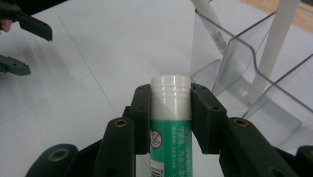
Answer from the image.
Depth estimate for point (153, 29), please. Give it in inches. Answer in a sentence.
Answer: It's 11.2 inches away.
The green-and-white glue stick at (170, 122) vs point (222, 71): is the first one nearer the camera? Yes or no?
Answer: yes
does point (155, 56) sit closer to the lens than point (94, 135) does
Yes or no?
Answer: no
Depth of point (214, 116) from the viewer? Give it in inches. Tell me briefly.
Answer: About 2.7 inches.
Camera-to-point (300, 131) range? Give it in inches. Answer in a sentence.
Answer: It's 6.6 inches away.
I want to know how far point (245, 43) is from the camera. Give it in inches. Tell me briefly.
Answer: Estimated at 4.3 inches.
